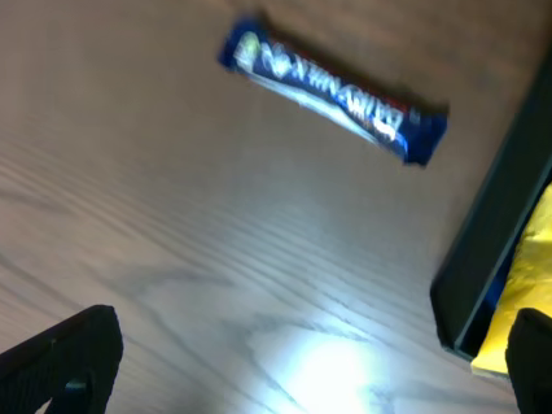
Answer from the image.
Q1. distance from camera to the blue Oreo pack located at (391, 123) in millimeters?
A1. 246

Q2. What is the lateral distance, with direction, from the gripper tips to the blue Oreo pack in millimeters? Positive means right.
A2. 48

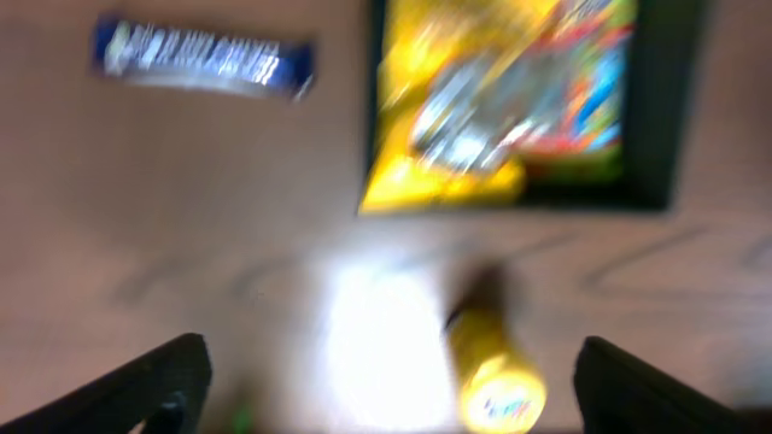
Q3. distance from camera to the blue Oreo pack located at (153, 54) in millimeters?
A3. 261

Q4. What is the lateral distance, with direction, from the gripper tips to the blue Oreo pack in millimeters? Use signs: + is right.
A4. -158

